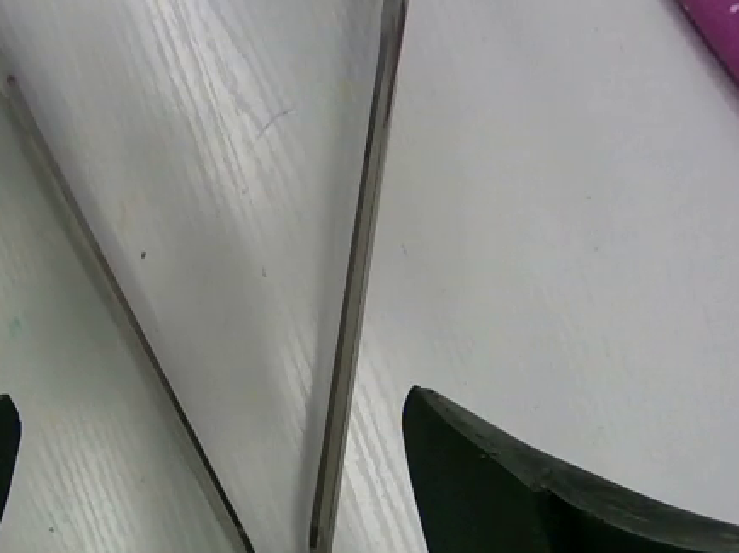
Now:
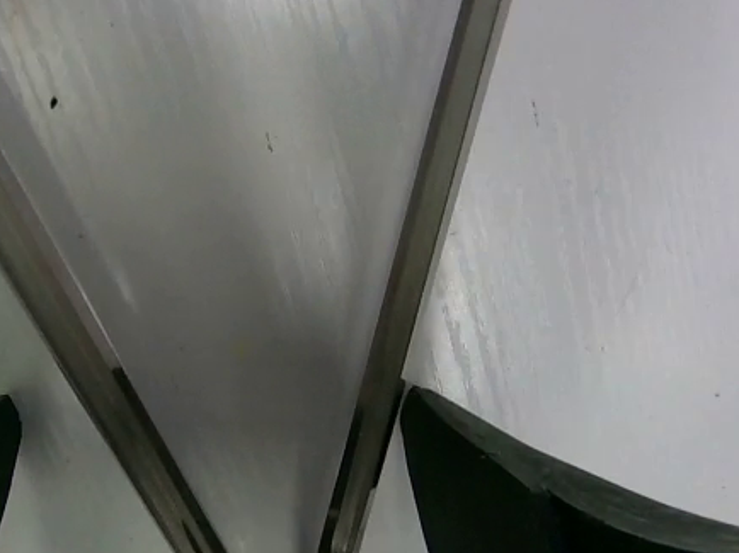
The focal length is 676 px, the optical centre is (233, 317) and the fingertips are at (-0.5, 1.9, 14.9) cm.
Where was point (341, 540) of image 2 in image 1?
[323, 524]
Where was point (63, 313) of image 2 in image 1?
[151, 364]
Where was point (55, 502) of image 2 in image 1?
[131, 512]
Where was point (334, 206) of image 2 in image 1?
[301, 311]
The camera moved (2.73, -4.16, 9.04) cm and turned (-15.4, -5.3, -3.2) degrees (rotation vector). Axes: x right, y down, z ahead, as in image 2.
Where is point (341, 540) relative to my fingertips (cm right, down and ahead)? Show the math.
In image 1: (323, 524)
Lens distortion: small
Without the rotation = (323, 524) rotated by (15.4, 5.3, 3.2) degrees = (376, 344)
Disparity in y = 344 - 540 = -196 px
Pixels from centre = 344 - 317 = 27 px
Depth = (focal length * move down - pixels from centre * move ahead) / disparity = (676 * (-4.16) - 27 * 9.04) / (-196) = (-2812.16 - 244.08) / (-196) = -3056.24 / (-196) = 15.6 cm
Right of the camera = (x - centre x) * depth / focal length = (341 - 233) * 15.6 / 676 = 2.5 cm
Down from the camera = (y - centre y) * depth / focal length = (540 - 317) * 15.6 / 676 = 5.1 cm
From the fingertips = (right, down, depth) - fingertips = (2.5, 5.1, 15.6) - (-0.5, 1.9, 14.9) = (3.0, 3.2, 0.7) cm
Between the fingers? no
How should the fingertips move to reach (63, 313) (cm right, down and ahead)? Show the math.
In image 1: (151, 364)
Lens distortion: small
Without the rotation = (151, 364) rotated by (15.4, 5.3, 3.2) degrees = (216, 178)
Disparity in x = 216 - 63 = 153 px
Pixels from centre = 216 - 233 = -17 px
Depth = (focal length * move right - pixels from centre * move ahead) / disparity = (676 * 2.73 - (-17) * 9.04) / 153 = (1845.48 - (-153.68)) / 153 = 1999.16 / 153 = 13.1 cm
Right of the camera = (x - centre x) * depth / focal length = (63 - 233) * 13.1 / 676 = -3.3 cm
Down from the camera = (y - centre y) * depth / focal length = (313 - 317) * 13.1 / 676 = -0.1 cm
From the fingertips = (right, down, depth) - fingertips = (-3.3, -0.1, 13.1) - (-0.5, 1.9, 14.9) = (-2.8, -2.0, -1.8) cm
Between the fingers? no
